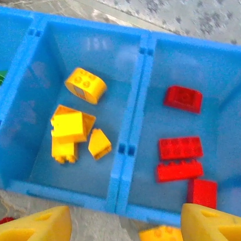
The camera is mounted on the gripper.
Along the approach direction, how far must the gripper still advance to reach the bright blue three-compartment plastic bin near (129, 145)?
That'd be 13.7 centimetres.
